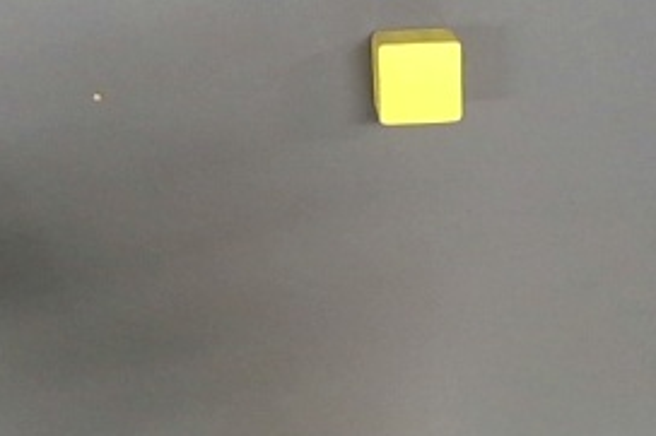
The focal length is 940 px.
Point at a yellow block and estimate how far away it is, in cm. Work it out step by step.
Position in the image: (416, 66)
Edges: (417, 30), (417, 124)
Size in pixels = 124 - 30 = 94 px
Real size ≈ 5.7 cm
Depth = focal length * real size / size in pixels = 940 * 5.7 / 94 = 57.0 cm
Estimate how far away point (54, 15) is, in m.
0.585
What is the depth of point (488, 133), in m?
0.617
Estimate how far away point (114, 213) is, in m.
0.626
